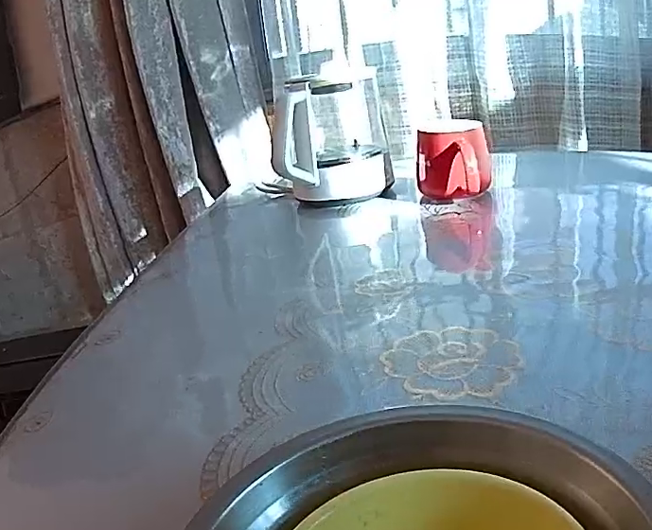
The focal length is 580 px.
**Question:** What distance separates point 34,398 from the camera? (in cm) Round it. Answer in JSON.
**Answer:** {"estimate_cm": 43}

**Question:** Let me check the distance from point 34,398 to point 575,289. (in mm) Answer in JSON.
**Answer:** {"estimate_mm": 447}

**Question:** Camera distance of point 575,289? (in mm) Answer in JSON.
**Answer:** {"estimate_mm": 427}

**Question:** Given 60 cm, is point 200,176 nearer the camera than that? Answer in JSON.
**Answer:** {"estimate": false}

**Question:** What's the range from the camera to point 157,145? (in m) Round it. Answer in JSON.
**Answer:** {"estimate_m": 1.16}

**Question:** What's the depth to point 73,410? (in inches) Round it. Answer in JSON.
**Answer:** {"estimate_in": 16}

